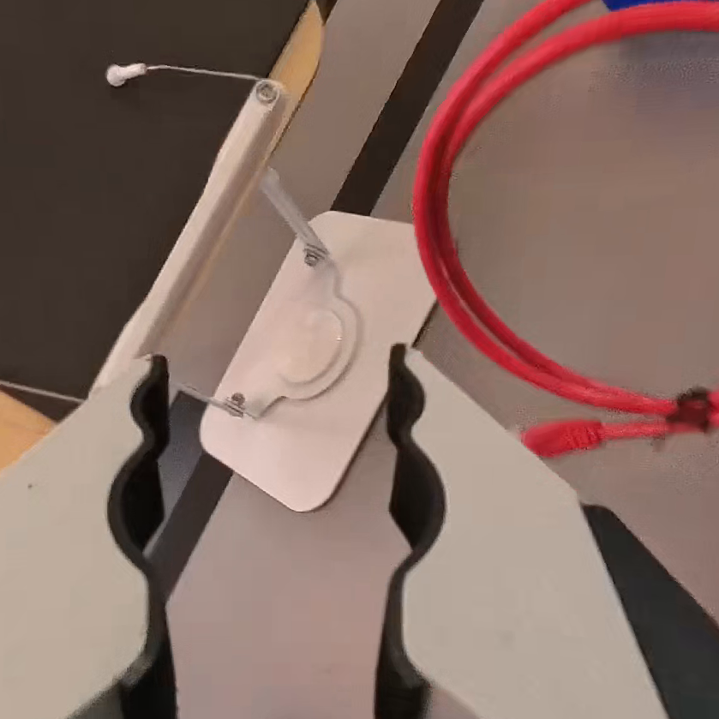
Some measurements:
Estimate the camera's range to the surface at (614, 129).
0.471 m

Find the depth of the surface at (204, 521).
0.539 m

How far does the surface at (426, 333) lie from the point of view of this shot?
0.491 m

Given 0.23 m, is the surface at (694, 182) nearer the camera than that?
no

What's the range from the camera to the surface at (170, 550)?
0.549 m

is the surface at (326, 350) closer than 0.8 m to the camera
yes

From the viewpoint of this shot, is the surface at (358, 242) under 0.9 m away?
yes

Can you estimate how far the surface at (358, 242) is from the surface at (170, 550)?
0.295 m

